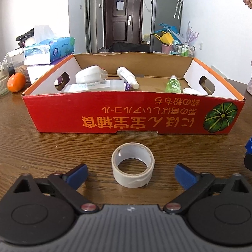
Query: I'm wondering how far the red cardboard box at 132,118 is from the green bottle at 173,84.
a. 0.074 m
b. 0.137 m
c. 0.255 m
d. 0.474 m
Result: b.
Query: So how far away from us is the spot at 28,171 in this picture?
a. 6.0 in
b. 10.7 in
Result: a.
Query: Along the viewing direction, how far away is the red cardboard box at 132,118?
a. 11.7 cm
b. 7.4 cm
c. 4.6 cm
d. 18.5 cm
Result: d.
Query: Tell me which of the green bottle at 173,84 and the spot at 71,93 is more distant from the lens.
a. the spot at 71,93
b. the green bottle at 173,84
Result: b.
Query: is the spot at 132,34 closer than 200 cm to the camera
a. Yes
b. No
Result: b.
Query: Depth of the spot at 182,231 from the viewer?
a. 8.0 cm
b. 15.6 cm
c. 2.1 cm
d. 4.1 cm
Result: d.
